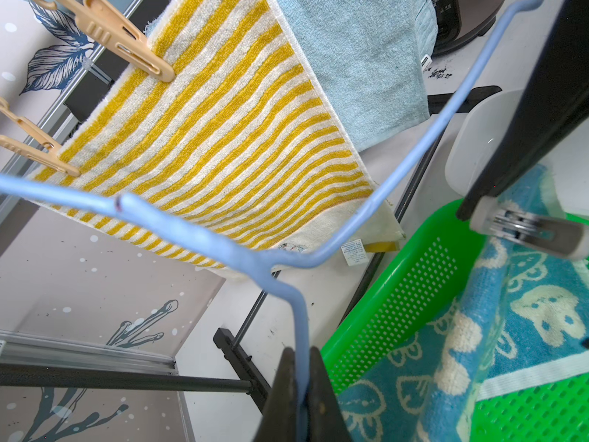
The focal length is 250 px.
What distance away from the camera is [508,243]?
121 millimetres

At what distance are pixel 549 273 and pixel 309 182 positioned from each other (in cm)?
26.1

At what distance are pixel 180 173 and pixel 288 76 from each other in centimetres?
13.5

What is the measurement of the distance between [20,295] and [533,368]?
0.77m

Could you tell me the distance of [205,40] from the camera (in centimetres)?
17.6

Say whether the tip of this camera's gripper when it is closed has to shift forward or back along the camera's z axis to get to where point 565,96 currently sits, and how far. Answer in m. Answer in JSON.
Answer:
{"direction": "back", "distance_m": 0.027}

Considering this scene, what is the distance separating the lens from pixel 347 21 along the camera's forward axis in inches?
12.41

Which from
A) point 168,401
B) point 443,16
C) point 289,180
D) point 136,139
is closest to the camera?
point 136,139

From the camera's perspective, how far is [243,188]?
0.28 meters

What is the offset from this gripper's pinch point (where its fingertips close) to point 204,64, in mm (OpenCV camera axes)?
(-70, -160, 91)

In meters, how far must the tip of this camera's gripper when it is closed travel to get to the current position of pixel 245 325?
0.45

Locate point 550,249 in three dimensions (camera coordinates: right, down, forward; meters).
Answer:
(0.100, 0.010, 0.095)

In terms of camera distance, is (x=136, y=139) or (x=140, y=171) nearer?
(x=136, y=139)

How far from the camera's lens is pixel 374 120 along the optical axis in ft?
1.31

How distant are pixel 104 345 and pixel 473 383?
71.0 centimetres

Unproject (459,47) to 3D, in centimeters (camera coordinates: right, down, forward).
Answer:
(33.3, -32.7, 48.5)

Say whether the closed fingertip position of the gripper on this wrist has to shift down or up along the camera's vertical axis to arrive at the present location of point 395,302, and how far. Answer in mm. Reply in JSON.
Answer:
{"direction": "down", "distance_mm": 41}

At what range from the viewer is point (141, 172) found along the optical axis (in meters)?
0.24

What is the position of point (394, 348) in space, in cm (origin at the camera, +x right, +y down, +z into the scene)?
(12.6, 15.0, 31.2)

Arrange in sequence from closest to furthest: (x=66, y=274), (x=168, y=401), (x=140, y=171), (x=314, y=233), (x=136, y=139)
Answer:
(x=136, y=139)
(x=140, y=171)
(x=314, y=233)
(x=66, y=274)
(x=168, y=401)

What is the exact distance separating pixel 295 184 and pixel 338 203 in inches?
2.70

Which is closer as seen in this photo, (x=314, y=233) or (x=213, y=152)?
(x=213, y=152)

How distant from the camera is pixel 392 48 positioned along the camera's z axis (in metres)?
0.32

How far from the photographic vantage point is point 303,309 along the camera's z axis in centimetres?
7.0

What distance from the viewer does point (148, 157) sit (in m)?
0.23

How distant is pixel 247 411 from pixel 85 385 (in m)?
0.26

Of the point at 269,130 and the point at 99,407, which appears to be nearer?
the point at 269,130
